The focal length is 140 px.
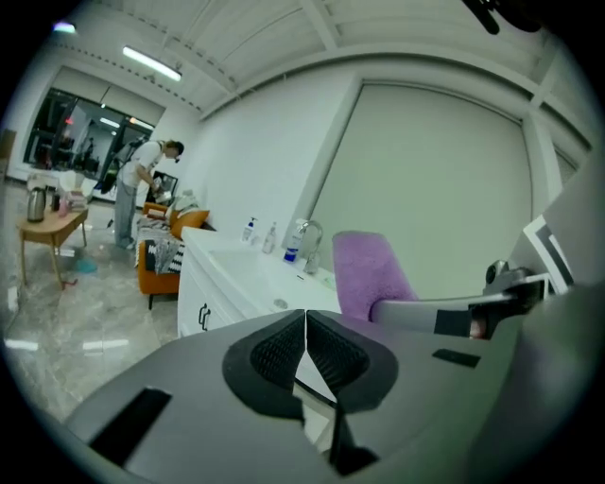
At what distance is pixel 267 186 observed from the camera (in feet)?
3.35

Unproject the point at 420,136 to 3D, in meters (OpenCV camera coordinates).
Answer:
(0.787, -0.713, 0.694)

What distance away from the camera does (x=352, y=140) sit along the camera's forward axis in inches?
36.62

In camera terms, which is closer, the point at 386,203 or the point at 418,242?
the point at 418,242

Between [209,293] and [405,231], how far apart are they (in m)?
1.00

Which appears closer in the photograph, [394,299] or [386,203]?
[394,299]

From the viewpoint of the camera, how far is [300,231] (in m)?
0.63

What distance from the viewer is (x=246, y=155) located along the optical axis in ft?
4.08

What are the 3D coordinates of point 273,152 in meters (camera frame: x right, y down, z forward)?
(-0.262, -0.722, 1.058)

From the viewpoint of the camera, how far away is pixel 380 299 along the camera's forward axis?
10.5 cm

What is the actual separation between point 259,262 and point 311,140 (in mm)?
895

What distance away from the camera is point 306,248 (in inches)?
39.52

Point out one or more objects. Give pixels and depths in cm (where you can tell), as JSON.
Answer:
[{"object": "person", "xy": [127, 197]}, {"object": "towel", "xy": [364, 272], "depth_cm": 12.0}]

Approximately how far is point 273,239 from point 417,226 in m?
0.84

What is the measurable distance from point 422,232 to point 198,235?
115.6cm

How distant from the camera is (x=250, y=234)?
32.10 inches

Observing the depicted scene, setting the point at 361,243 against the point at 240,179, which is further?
the point at 240,179

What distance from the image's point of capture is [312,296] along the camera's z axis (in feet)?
2.01
